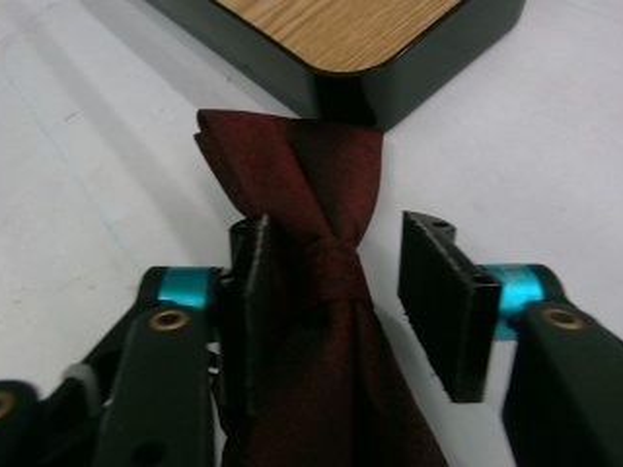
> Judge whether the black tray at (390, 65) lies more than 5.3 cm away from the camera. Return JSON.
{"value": true}
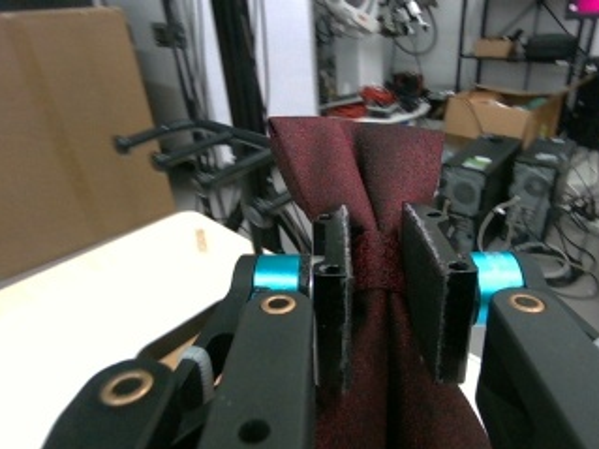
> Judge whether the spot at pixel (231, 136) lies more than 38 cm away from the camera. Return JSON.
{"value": false}
